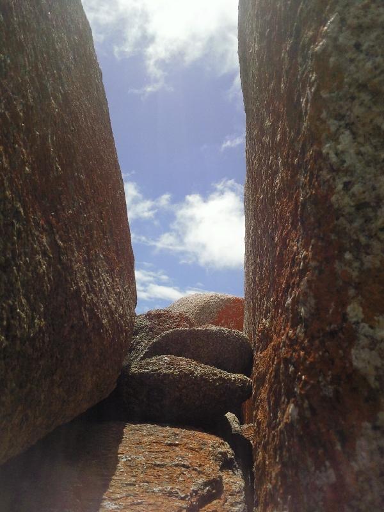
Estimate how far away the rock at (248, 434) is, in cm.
260.2
